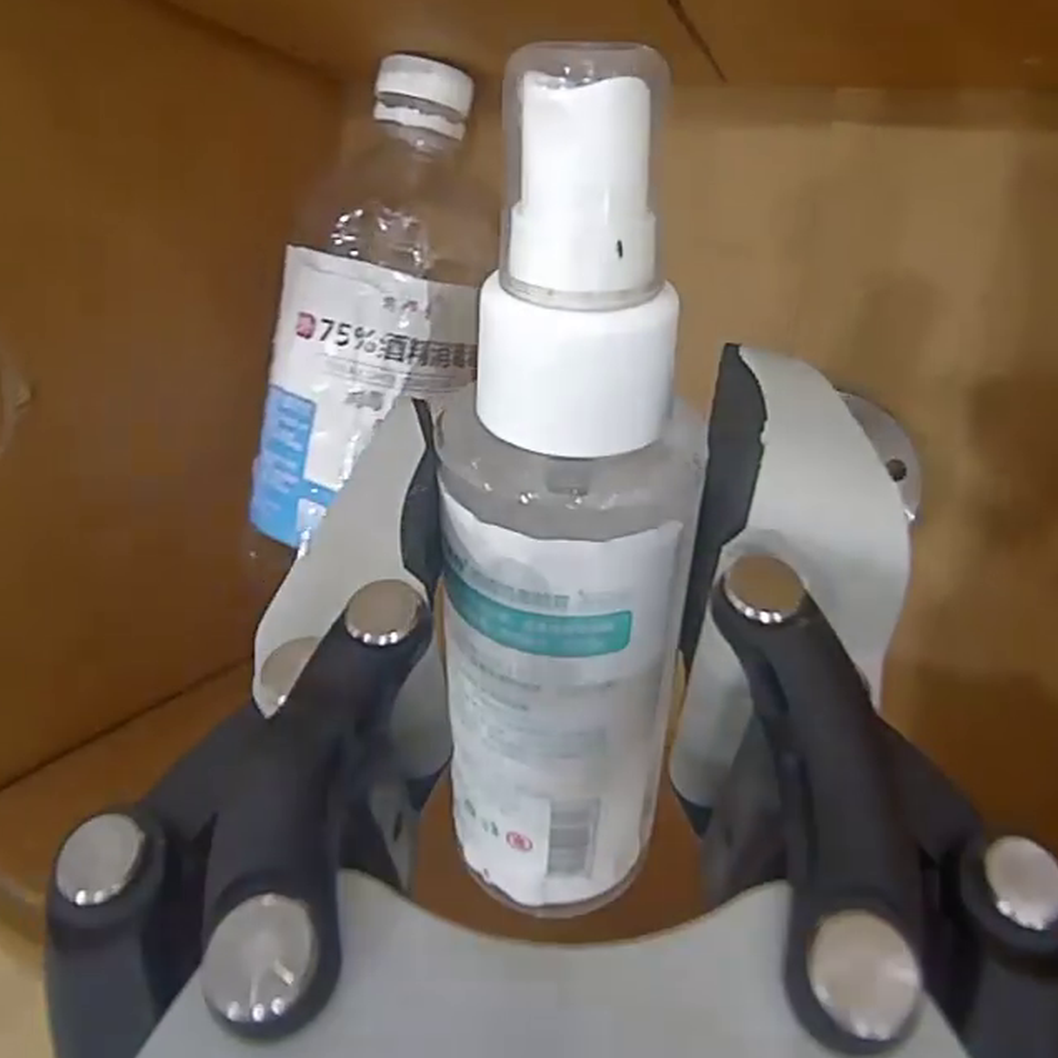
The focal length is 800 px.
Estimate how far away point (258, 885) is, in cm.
6.3
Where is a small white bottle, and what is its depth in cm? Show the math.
Pixel: (578, 458)
Opposite edges: (441, 479), (701, 479)
Size in pixels = 701 − 441 = 260 px
Physical size ≈ 3.4 cm
Depth = focal length × physical size ÷ size in pixels = 800 × 3.4 ÷ 260 = 10.5 cm
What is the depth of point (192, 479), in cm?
25.4
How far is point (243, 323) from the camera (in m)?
0.261
